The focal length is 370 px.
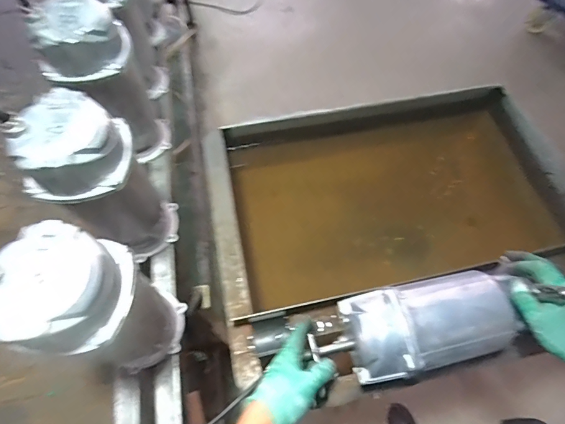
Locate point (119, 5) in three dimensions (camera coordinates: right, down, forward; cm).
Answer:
(-29.0, -36.6, 66.2)

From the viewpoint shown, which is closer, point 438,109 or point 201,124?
point 438,109

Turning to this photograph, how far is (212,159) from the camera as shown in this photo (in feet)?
2.576

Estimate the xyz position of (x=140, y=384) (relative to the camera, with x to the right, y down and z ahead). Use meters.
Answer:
(-0.226, 0.275, 0.595)

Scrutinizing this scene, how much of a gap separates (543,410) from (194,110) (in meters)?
1.778

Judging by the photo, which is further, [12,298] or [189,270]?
[189,270]

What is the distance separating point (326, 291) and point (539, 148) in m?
0.601

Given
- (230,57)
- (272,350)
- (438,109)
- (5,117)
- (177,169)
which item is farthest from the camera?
(230,57)

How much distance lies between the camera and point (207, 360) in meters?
1.290

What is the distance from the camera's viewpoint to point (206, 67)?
7.285 feet

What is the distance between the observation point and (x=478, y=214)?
893 millimetres

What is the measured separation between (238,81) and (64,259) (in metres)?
2.088

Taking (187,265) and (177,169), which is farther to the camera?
(177,169)

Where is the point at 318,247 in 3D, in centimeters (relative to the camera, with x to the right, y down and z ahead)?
(9.1, 8.8, 92.3)

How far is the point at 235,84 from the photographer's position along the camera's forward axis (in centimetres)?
227.8

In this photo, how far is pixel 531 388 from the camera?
1.124m

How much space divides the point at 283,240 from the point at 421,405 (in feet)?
2.635

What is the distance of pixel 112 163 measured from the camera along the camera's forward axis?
0.489m

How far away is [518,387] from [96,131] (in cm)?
134.5

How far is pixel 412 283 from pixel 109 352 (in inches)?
18.56

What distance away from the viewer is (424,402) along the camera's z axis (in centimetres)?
124.3

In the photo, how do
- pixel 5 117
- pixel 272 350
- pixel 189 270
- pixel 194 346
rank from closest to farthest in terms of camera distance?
pixel 5 117
pixel 272 350
pixel 194 346
pixel 189 270

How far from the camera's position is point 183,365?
1.263 m
